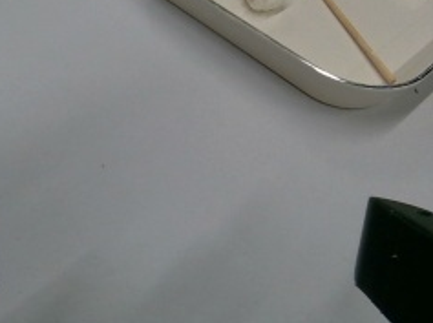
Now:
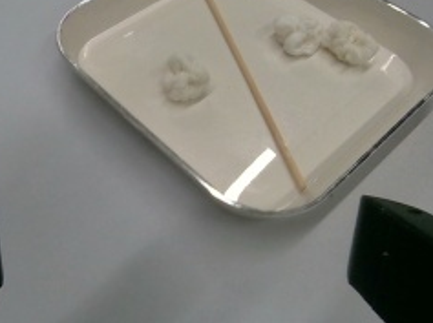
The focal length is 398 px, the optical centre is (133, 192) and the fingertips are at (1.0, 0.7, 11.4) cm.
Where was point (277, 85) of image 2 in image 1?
[351, 2]
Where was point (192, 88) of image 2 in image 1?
out of view
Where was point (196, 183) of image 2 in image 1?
[291, 73]
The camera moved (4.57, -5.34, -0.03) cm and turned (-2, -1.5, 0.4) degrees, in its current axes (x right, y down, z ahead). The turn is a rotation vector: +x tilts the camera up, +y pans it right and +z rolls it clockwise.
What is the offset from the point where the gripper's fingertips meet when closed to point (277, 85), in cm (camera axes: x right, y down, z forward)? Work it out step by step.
Match in image 1: (351, 2)
Lens distortion: small
Corrected for the turn = (351, 2) rotated by (2, 1.5, -0.4) degrees = (367, -20)
Shift in y = -20 - 85 = -105 px
Pixels from centre = -20 - 192 = -212 px
Depth = (focal length * move down - pixels from centre * move ahead) / shift = (398 * (-5.34) - (-212) * (-0.03)) / (-105) = (-2125.32 - 6.36) / (-105) = -2131.68 / (-105) = 20.3 cm
Right of the camera = (x - centre x) * depth / focal length = (277 - 133) * 20.3 / 398 = 7.3 cm
Down from the camera = (y - centre y) * depth / focal length = (85 - 192) * 20.3 / 398 = -5.5 cm
From the fingertips = (right, down, depth) - fingertips = (7.3, -5.5, 20.3) - (1.0, 0.7, 11.4) = (6.3, -6.2, 8.9) cm
Is that point where the fingertips would close? no
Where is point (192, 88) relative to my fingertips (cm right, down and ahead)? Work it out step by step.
Match in image 1: out of view, so can't triangulate
Depth ~ 18.6 cm
Right of the camera = (x - centre x) * depth / focal length = (192 - 133) * 18.6 / 398 = 2.8 cm
Down from the camera = (y - centre y) * depth / focal length = (88 - 192) * 18.6 / 398 = -4.9 cm
From the fingertips = (right, down, depth) - fingertips = (2.8, -4.9, 18.6) - (1.0, 0.7, 11.4) = (1.8, -5.6, 7.2) cm
Is that point where the fingertips would close? no
